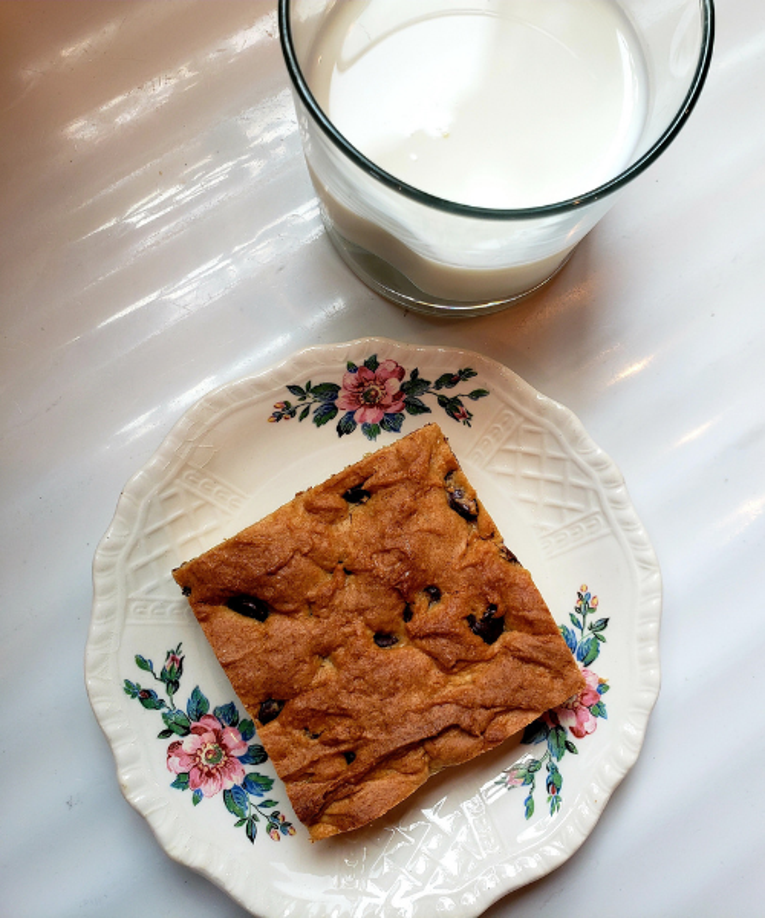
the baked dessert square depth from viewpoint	288 millimeters
